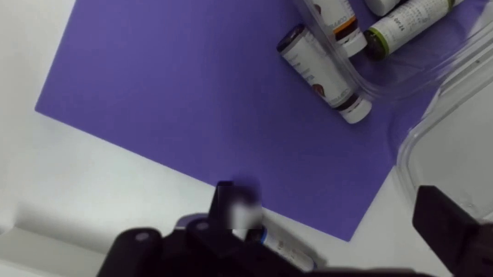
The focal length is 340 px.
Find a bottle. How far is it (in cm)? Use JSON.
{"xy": [300, 49], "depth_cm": 22.1}
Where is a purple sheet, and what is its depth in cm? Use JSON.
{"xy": [171, 81], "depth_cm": 23.5}
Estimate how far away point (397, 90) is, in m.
0.264
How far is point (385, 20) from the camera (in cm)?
22.9
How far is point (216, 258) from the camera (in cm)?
9.6
